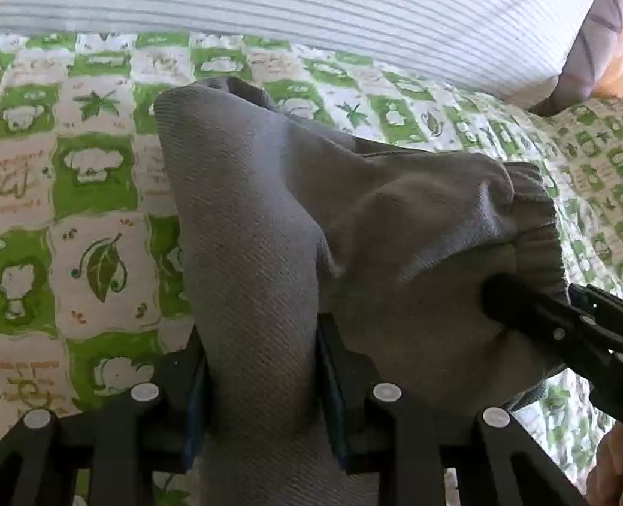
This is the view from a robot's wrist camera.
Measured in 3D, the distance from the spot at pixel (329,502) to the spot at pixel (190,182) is 11cm.
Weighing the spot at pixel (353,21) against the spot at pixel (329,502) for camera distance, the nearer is the spot at pixel (329,502).
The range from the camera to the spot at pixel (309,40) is 27cm.
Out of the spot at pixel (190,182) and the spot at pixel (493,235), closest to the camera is the spot at pixel (190,182).
